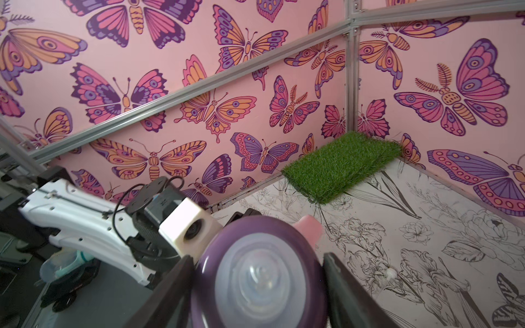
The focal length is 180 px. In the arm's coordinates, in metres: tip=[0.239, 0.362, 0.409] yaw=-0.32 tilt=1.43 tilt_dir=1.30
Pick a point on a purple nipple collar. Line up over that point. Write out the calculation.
Purple nipple collar: pixel (257, 272)
Spot straight below the gripper: (259, 266)
Offset right in the picture ≈ 0.002 m
Offset up in the picture ≈ -0.006 m
Picture right, in the arm's axes = (cos(yaw), sin(yaw)) = (cos(-0.32), sin(-0.32)) = (0.949, -0.315)
Picture up, in the arm's axes = (-sin(yaw), cos(yaw)) = (0.315, 0.949)
Move = offset right * picture right + offset up * picture up = 0.002 * (0.949, -0.315) + (-0.006) * (0.315, 0.949) = (0.000, -0.006) m
New position = tip + move = (0.239, 0.362) + (0.000, -0.006) = (0.239, 0.356) m
Length of the move = sqrt(0.000^2 + (-0.006)^2) = 0.006 m
Lined up before moving (within 0.02 m)? 0.006 < 0.02, so yes
